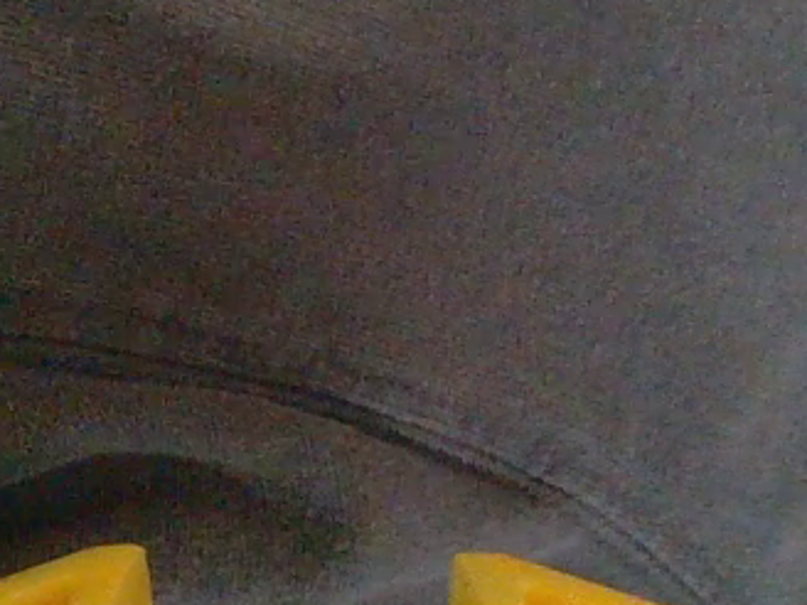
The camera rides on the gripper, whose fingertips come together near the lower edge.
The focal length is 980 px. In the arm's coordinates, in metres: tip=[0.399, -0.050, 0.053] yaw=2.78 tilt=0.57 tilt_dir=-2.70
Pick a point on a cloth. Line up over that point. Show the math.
Cloth: pixel (316, 141)
Where the gripper would land: (233, 535)
Error right in the image ≈ 0.012 m
Error up in the image ≈ 0.045 m
Image right, in the arm's axes = (cos(yaw), sin(yaw)) = (cos(2.78), sin(2.78)) = (-0.935, 0.354)
Image up, in the arm's axes = (-sin(yaw), cos(yaw)) = (-0.354, -0.935)
Move = error right × image right + error up × image up = 0.012 × (-0.935, 0.354) + 0.045 × (-0.354, -0.935) = (-0.027, -0.038) m
Goal = tip + move = (0.399, -0.050) + (-0.027, -0.038) = (0.372, -0.088) m
Length of the move = √((-0.027)² + (-0.038)²) = 0.047 m
Lined up before moving (within 0.02 m)? 0.047 ≥ 0.02, so no
